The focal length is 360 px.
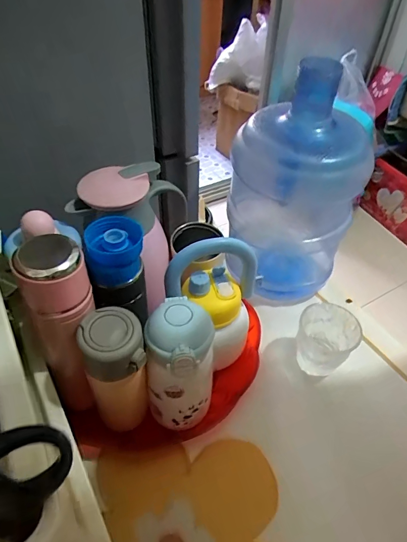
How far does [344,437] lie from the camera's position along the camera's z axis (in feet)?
1.553

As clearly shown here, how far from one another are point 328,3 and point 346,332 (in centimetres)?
119.2

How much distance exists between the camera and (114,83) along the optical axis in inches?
20.77

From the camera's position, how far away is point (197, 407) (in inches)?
17.00

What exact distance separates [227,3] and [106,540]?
2086 mm

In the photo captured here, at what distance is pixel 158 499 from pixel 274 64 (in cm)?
126.2

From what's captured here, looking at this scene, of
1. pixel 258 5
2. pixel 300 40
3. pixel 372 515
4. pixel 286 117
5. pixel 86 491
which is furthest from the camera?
pixel 258 5

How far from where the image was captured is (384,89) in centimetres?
142.9

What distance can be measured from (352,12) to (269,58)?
0.365m

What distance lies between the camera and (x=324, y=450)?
0.468 m

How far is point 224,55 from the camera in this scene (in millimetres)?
1416

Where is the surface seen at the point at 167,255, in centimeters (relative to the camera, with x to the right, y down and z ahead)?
(-5.1, -2.2, 51.0)

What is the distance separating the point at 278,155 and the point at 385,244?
0.998 m

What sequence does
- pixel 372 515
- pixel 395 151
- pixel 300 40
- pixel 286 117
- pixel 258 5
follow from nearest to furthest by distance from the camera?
pixel 372 515 → pixel 286 117 → pixel 300 40 → pixel 395 151 → pixel 258 5

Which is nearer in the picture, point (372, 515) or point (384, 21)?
point (372, 515)

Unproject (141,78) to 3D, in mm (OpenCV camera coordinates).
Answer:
(-99, -307, 581)

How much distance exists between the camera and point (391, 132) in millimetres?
1397

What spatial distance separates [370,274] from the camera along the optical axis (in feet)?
4.218

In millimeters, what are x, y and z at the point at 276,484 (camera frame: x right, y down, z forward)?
(89, 260, 443)

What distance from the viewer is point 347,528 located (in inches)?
15.99

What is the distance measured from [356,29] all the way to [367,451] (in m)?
1.412

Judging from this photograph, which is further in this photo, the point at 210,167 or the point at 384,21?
the point at 210,167

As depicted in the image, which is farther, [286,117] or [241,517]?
[286,117]
